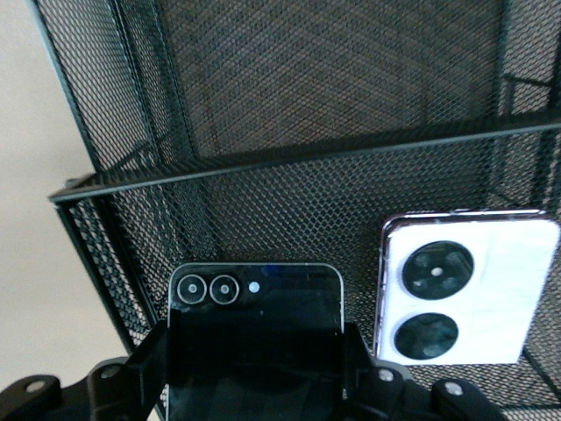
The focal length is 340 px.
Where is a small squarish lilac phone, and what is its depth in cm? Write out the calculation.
Location: (470, 295)
Edges: (378, 289), (543, 287)
Size in the image = sqrt((543 - 378)^2 + (289 - 287)^2) = 165 px
Physical size ≈ 7.8 cm
Depth = focal length * physical size / size in the image = 340 * 7.8 / 165 = 16.1 cm
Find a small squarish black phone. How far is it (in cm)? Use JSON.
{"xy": [254, 303], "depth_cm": 14.0}
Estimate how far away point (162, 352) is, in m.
0.138
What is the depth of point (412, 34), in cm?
23.8
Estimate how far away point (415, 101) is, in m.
0.256
